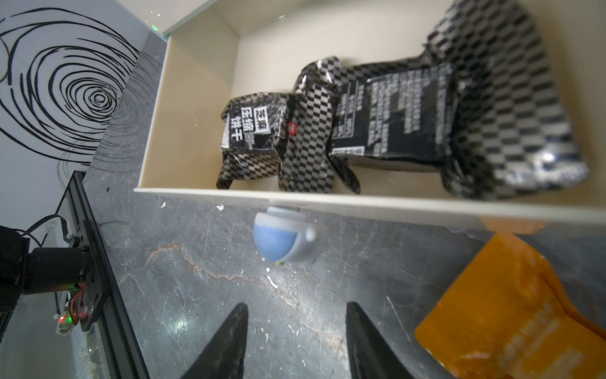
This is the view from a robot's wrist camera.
Input: Point x=390, y=276 is how far from the camera?
[a] 7.7 cm
[b] 23.5 cm
[c] 13.4 cm
Output: [c] 13.4 cm
Input: Guess how far point x=164, y=29 is from the lens.
[a] 1.7 cm
[b] 3.3 cm
[c] 6.2 cm
[d] 11.9 cm
Output: [d] 11.9 cm
Input: How long would a straight line from point x=331, y=329 to point x=164, y=29 be?
[a] 9.2 cm
[b] 20.1 cm
Output: [b] 20.1 cm
Input: Work out how far point x=518, y=348 is from the camera's viewpoint.
[a] 6.2 cm
[b] 2.8 cm
[c] 9.2 cm
[d] 4.2 cm
Output: [c] 9.2 cm
Input: distance from point x=390, y=276 to point x=354, y=176?
[a] 11.2 cm
[b] 7.4 cm
Output: [b] 7.4 cm
Input: Work out how far point x=419, y=244 is from the camera's viewpoint.
[a] 26.2 cm
[b] 13.0 cm
[c] 53.0 cm
[d] 6.4 cm
Output: [b] 13.0 cm
